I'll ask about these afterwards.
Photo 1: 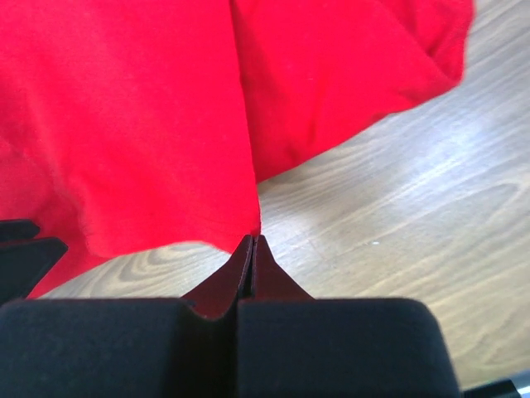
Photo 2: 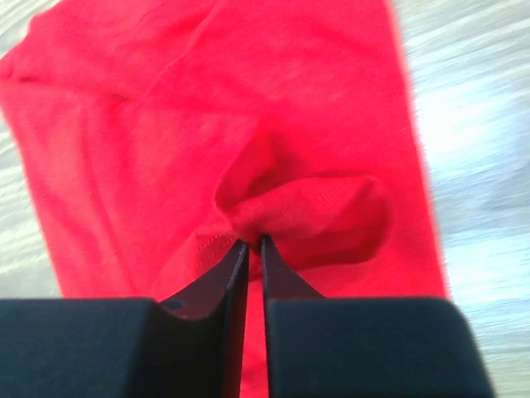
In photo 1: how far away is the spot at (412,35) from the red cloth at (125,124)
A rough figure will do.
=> approximately 16 cm
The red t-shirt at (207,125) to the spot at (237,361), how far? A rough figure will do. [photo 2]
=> approximately 13 cm
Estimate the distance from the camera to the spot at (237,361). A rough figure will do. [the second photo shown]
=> approximately 9 cm
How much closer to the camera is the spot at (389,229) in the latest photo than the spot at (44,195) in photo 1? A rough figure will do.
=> 6 cm
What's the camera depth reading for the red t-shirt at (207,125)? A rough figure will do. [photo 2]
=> approximately 18 cm
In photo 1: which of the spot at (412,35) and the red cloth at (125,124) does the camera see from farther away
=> the red cloth at (125,124)
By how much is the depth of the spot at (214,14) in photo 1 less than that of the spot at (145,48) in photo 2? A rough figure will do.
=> 3 cm
